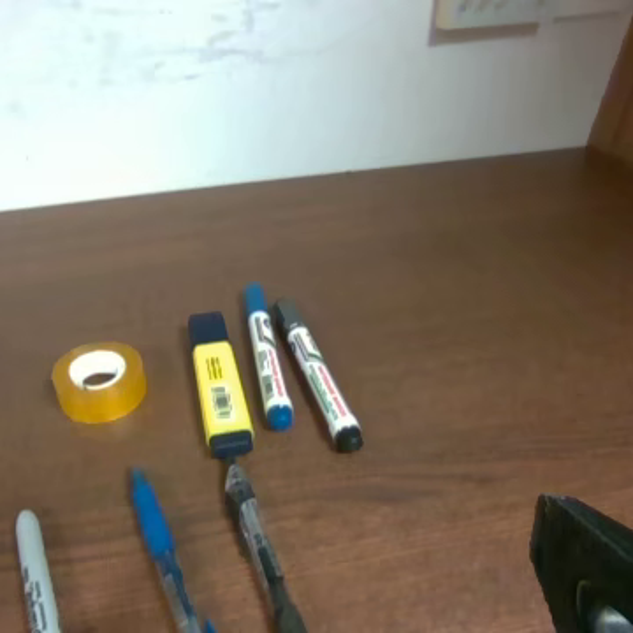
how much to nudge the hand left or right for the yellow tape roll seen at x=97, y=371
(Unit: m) left: 0.103 metres
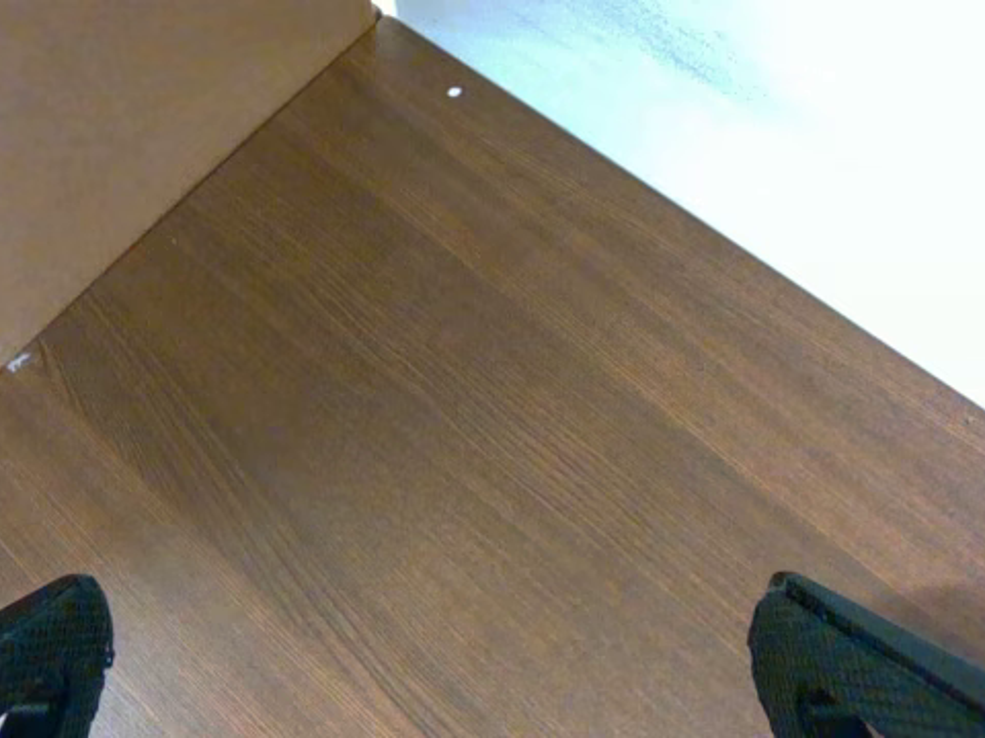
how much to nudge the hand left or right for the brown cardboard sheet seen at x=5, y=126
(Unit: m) left: 0.261 metres
